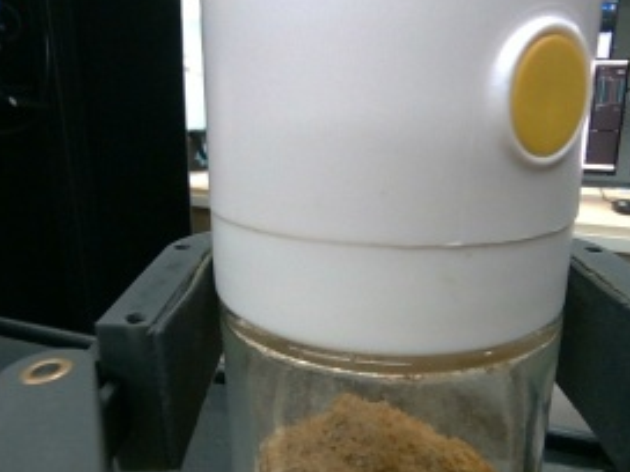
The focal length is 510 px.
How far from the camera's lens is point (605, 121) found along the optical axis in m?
1.45

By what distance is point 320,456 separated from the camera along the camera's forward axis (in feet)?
0.23

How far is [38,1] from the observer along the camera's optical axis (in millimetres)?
1083

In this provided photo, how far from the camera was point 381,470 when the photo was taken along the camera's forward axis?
0.223 ft

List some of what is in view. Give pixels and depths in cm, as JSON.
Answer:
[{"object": "yellow button", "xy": [547, 93], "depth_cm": 5.6}]

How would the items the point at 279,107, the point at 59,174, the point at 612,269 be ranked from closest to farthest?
1. the point at 279,107
2. the point at 612,269
3. the point at 59,174

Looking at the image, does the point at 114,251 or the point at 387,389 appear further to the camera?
the point at 114,251

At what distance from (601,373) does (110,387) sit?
7.3cm

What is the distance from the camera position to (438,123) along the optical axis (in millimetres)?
54

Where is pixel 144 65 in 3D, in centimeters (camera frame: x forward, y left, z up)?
(137.0, 45.8, 46.0)

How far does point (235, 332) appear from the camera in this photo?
0.07 meters

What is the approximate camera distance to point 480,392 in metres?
0.07

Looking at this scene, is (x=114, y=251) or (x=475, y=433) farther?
(x=114, y=251)

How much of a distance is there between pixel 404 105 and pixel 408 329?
0.03 meters

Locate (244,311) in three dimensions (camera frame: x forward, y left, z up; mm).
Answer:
(71, 10, -11)

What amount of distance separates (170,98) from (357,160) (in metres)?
1.49

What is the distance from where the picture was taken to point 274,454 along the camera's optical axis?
7.5 cm

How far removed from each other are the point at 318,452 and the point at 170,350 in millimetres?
25
